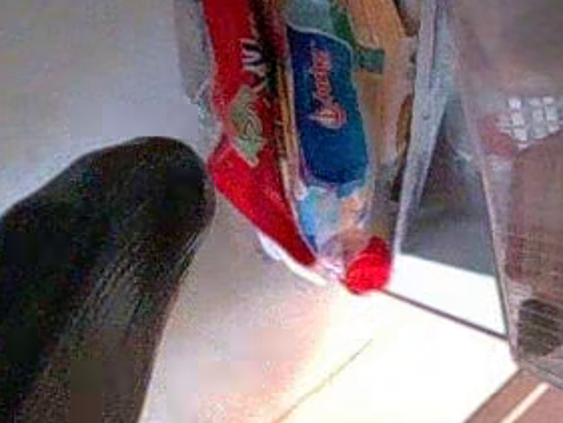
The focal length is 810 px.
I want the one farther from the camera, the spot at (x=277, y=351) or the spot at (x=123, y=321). the spot at (x=277, y=351)
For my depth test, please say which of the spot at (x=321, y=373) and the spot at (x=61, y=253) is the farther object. the spot at (x=321, y=373)
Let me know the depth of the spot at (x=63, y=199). around 8.1 cm
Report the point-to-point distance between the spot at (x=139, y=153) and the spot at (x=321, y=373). around 68.0 cm
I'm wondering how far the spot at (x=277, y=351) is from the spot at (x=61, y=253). around 67.4 cm
